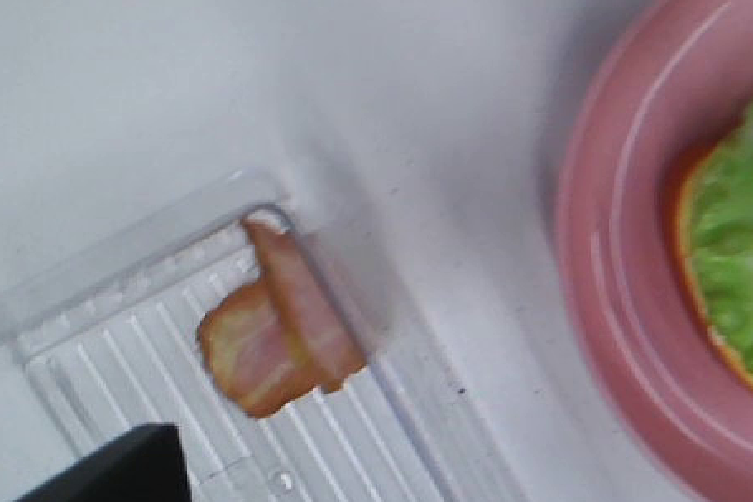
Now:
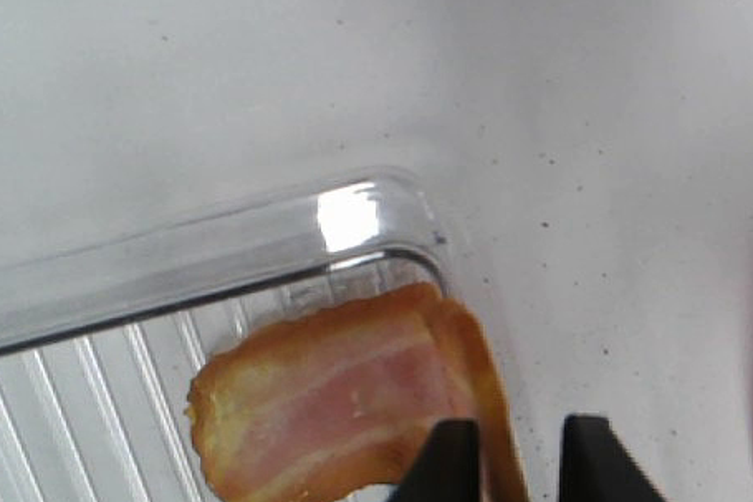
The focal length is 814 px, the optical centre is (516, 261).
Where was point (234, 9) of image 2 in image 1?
[177, 100]
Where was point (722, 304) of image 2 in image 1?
[530, 214]
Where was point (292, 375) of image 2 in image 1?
[256, 314]
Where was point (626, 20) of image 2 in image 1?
[414, 46]
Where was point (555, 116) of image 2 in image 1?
[385, 117]
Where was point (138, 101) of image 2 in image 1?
[135, 169]
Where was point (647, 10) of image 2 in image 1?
[426, 37]
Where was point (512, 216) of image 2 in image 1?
[375, 187]
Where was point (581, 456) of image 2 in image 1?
on the gripper
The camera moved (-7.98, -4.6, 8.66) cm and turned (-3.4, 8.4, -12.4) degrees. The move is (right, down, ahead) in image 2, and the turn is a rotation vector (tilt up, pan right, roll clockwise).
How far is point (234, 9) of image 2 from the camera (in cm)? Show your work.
Same point in image 1: (177, 100)
Lens distortion: small
Without the rotation = (177, 100) rotated by (3.4, -8.4, 12.4) degrees = (74, -54)
Shift in x = 74 - 234 = -160 px
Pixels from centre = 74 - 516 = -442 px
Depth = (focal length × move right - pixels from centre × move ahead) / shift = (814 × (-7.98) - (-442) × 8.66) / (-160) = (-6495.72 - (-3827.72)) / (-160) = -2668 / (-160) = 16.7 cm
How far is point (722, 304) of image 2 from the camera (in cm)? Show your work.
Same point in image 1: (530, 214)
Lens distortion: small
Without the rotation = (530, 214) rotated by (3.4, -8.4, 12.4) degrees = (426, 156)
Shift in x = 426 - 722 = -296 px
Pixels from centre = 426 - 516 = -90 px
Depth = (focal length × move right - pixels from centre × move ahead) / shift = (814 × (-7.98) - (-90) × 8.66) / (-296) = (-6495.72 - (-779.4)) / (-296) = -5716.32 / (-296) = 19.3 cm
